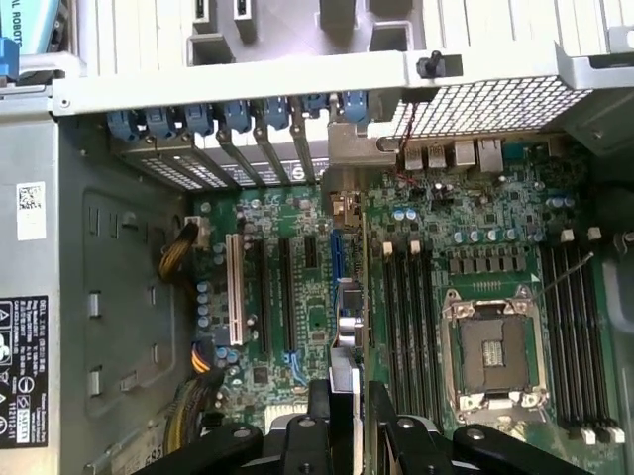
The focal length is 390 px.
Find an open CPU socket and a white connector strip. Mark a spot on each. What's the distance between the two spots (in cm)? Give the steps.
Open CPU socket: at (491, 352), depth ≈ 30.0 cm
White connector strip: at (235, 288), depth ≈ 30.4 cm
Offset across the image ≈ 20.5 cm
Depth offset = 30.4 - 30.0 = 0.4 cm
Total distance = sqrt(offset across the image^2 + depth offset^2) = sqrt(20.5^2 + 0.4^2) = 20.5 cm
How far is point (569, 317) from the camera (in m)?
0.297
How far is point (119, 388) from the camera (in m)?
0.212
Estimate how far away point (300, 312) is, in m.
0.311
